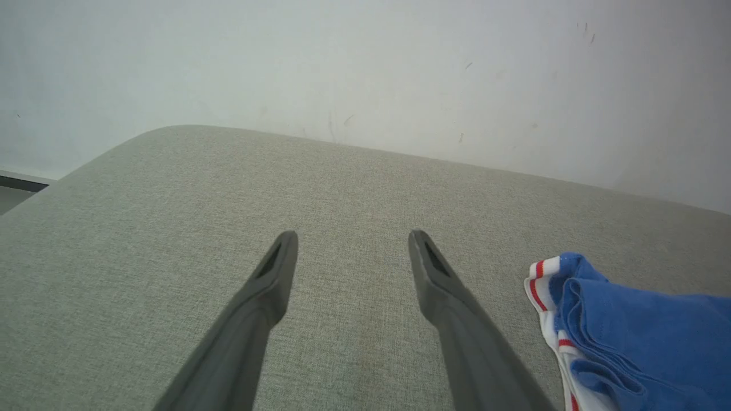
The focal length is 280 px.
Pixel (x=510, y=76) is at a depth of 19.4 inches.
The distance separating pixel (x=619, y=28) and pixel (x=337, y=16) is roughly 18.1 inches.
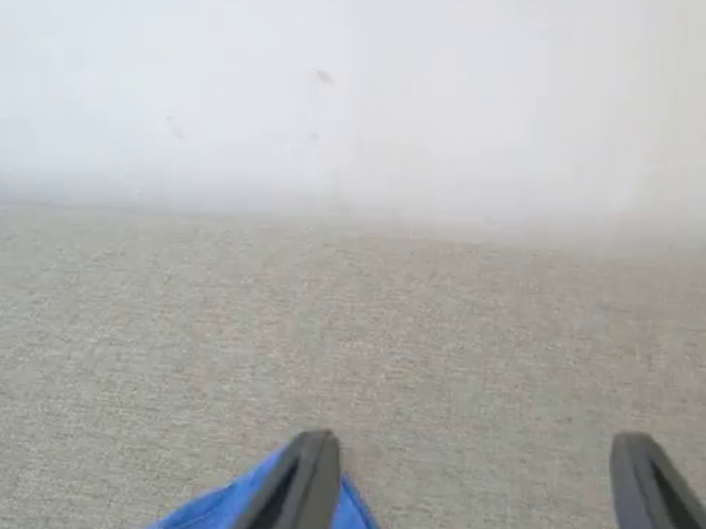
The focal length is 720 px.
Pixel (x=209, y=312) is at a depth of 16.2 inches.
The distance separating pixel (x=390, y=99) and pixel (x=252, y=235) is roughly 5.3 inches.
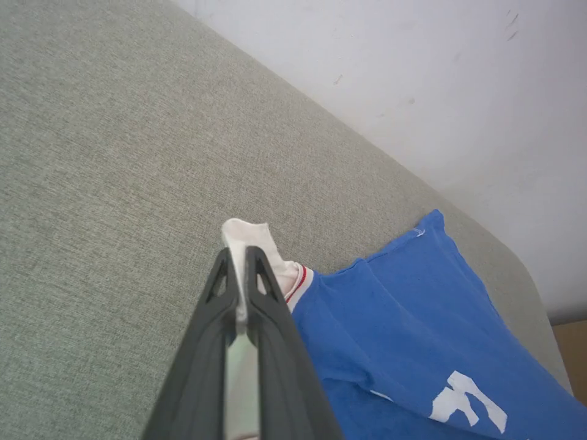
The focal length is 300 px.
Pixel (x=550, y=405) is at a depth of 12.9 inches.
The distance separating pixel (x=558, y=236) and pixel (x=571, y=319) is roughly 19.9 inches.
